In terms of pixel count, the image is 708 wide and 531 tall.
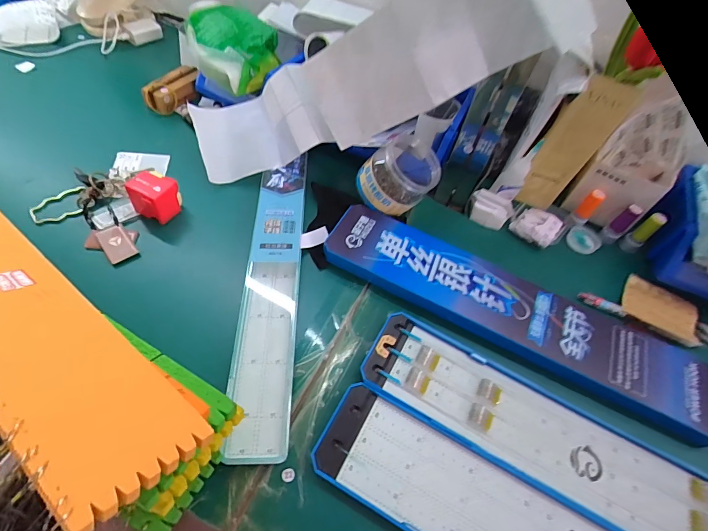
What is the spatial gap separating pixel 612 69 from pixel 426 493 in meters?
0.488

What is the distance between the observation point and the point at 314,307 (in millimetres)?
429

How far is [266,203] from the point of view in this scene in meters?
0.479

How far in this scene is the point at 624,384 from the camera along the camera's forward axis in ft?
1.313

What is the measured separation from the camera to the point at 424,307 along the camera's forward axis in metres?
0.428

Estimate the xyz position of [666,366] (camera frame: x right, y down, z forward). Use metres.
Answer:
(0.334, 0.107, 0.412)

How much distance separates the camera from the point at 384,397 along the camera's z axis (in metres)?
0.368

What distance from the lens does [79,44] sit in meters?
0.678

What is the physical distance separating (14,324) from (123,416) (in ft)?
0.354

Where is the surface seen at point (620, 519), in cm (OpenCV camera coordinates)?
(23.5, 22.4, 34.0)

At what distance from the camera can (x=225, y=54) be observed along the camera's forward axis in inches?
20.99

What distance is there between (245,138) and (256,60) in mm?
130

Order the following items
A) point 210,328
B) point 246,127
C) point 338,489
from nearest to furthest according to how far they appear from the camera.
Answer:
point 338,489, point 210,328, point 246,127

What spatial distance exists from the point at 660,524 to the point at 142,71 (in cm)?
92.1

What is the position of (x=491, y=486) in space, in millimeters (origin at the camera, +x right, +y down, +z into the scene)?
(121, 194, 339)

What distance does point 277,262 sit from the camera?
433 millimetres

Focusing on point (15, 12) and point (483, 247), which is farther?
point (15, 12)

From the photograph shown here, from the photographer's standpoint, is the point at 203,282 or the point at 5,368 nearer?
the point at 5,368

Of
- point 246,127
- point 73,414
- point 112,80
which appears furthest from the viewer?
point 112,80

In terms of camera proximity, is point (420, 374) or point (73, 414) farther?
point (420, 374)

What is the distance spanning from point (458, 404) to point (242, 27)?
0.576m

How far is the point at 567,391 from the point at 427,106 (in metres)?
0.331

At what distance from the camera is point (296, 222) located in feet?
1.520
